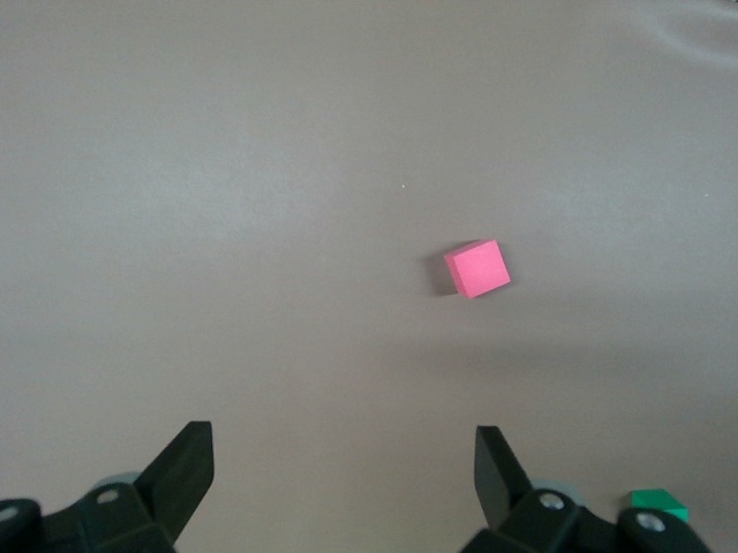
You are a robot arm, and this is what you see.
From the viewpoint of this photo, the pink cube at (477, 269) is 57.6 cm away.
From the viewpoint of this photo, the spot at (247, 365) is 64.1 cm away.
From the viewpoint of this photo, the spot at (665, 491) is 67.3 cm away.
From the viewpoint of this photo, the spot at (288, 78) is 60.4 cm away.
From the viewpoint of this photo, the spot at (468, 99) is 61.3 cm away.
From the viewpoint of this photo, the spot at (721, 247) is 64.1 cm away.
